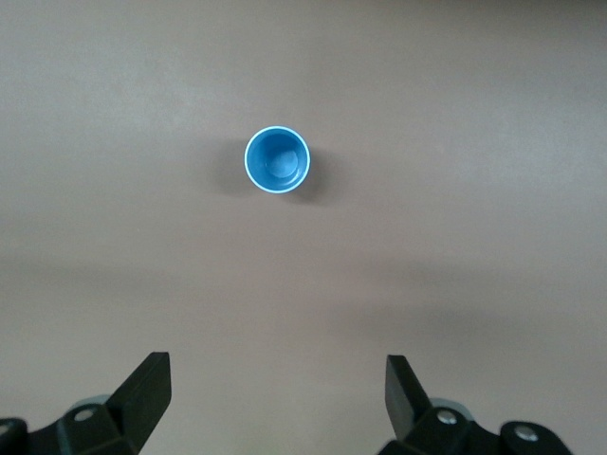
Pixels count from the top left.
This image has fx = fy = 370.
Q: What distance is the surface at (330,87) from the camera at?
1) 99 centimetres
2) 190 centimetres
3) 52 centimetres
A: 3
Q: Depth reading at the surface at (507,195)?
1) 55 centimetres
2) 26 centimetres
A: 1
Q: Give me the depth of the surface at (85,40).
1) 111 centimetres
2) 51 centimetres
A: 2
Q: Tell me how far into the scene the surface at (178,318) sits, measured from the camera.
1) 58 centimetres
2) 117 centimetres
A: 1
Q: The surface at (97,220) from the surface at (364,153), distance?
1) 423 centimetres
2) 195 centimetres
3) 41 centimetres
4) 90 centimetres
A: 3
